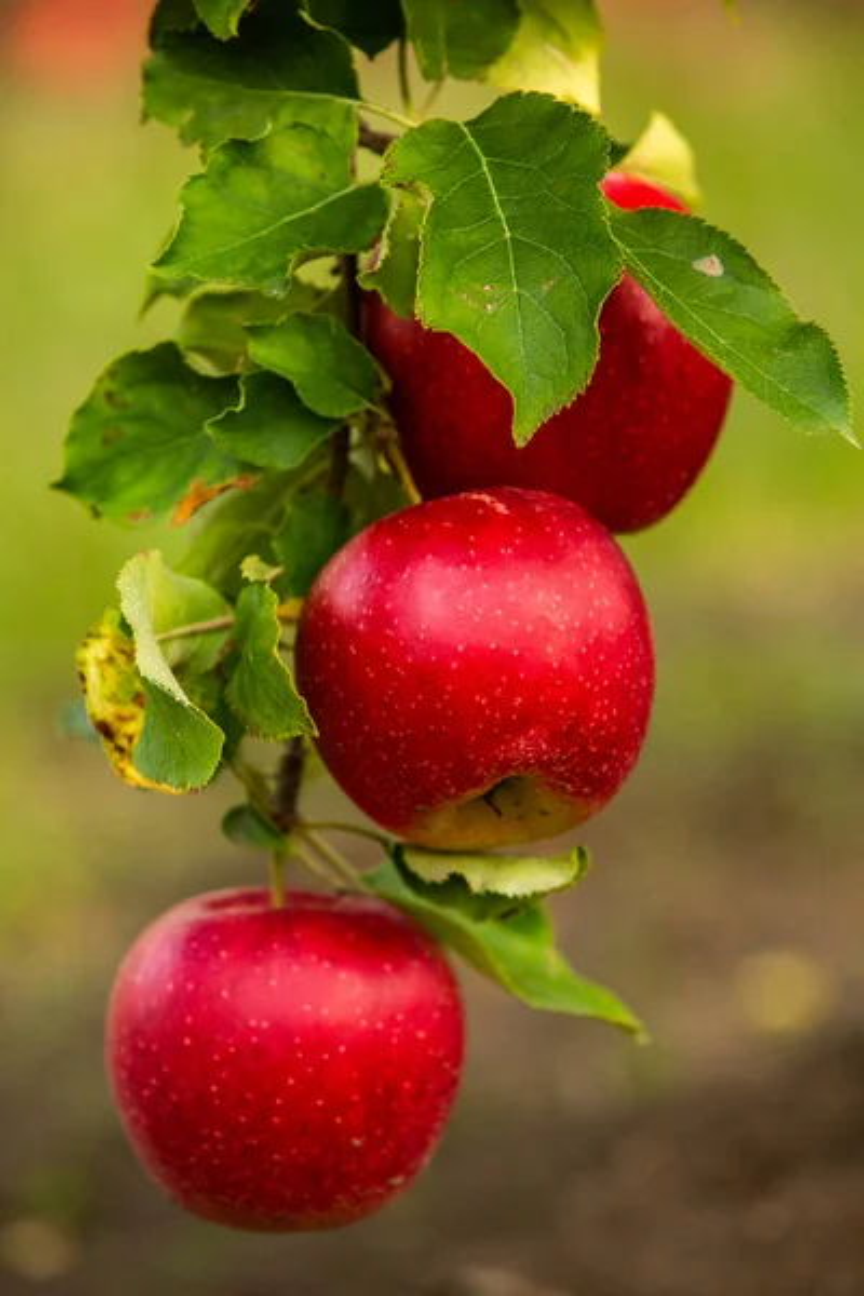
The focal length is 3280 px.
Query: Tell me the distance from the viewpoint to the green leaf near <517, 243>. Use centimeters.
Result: The depth is 65.0 centimeters.
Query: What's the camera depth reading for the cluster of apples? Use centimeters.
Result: Somewhere near 69.6 centimeters.
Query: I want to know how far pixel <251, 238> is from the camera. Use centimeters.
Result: 68.0 centimeters from the camera.
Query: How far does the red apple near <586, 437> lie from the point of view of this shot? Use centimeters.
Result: Somewhere near 72.8 centimeters.
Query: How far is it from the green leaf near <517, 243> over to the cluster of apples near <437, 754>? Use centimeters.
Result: I'd say 11.4 centimeters.
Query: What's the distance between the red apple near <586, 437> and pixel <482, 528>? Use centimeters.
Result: Estimated: 4.2 centimeters.
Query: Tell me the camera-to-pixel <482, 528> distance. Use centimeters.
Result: Maybe 70.0 centimeters.
